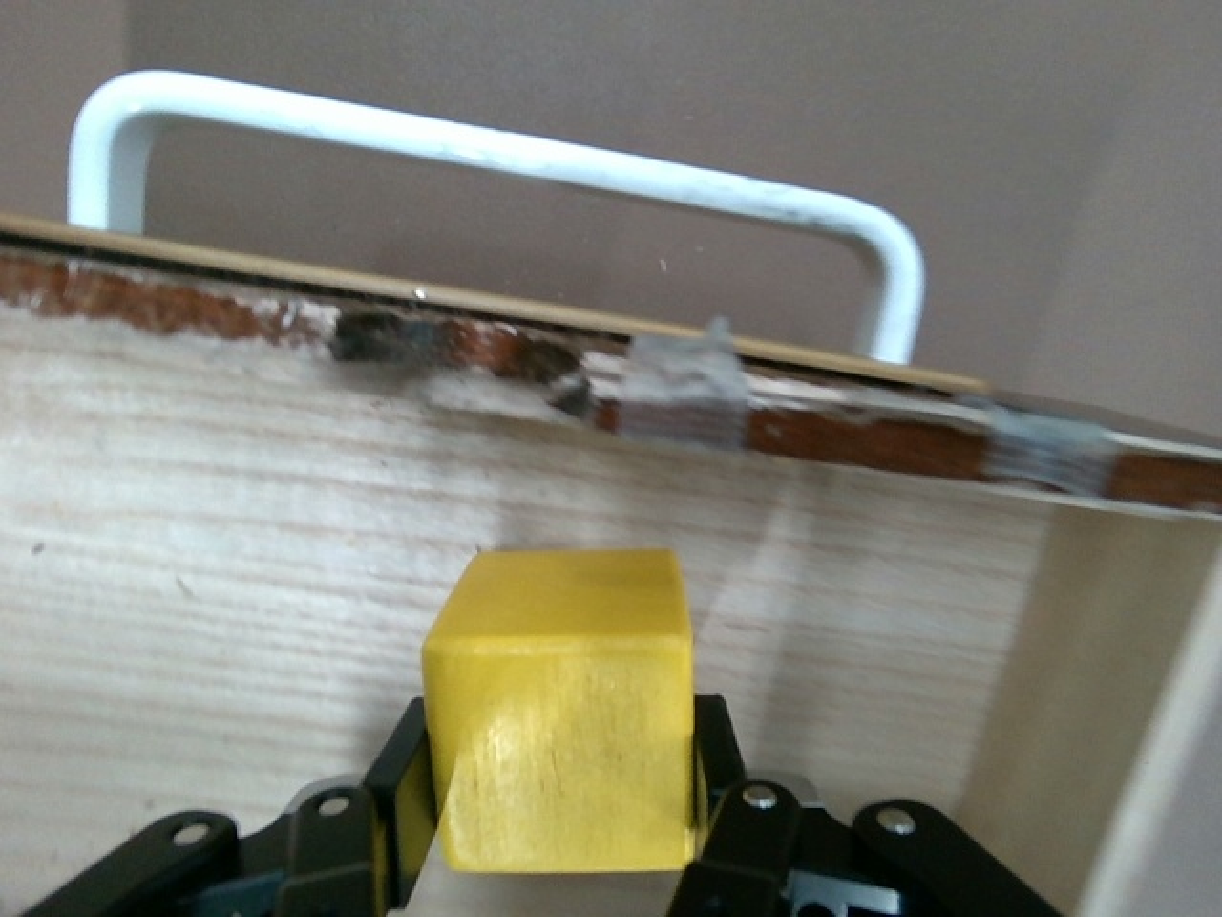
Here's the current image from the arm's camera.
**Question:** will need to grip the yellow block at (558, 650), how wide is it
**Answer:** The yellow block at (558, 650) measures 4.9 cm across.

